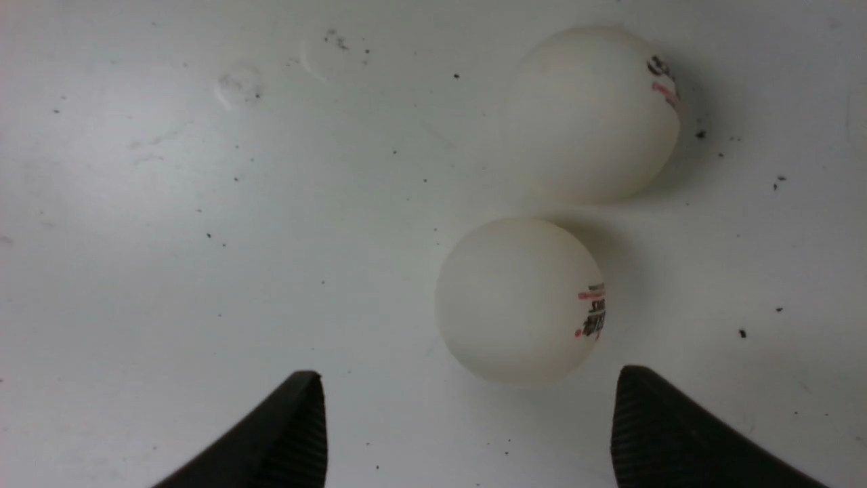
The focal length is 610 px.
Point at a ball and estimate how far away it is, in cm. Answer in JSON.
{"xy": [519, 299], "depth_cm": 13.2}
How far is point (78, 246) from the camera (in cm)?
17.4
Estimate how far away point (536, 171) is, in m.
0.14
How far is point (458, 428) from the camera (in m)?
0.17
